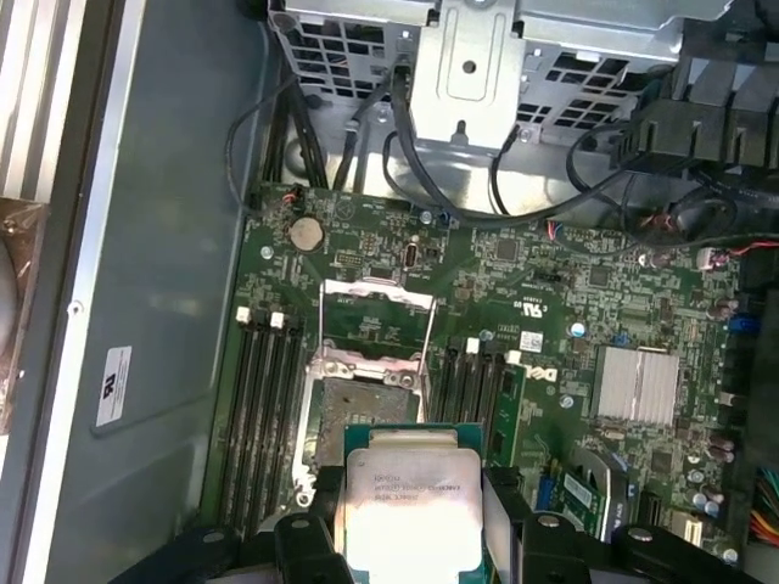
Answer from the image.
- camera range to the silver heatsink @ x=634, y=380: 11 in
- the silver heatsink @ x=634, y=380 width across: 2 in
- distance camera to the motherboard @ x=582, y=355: 11 in
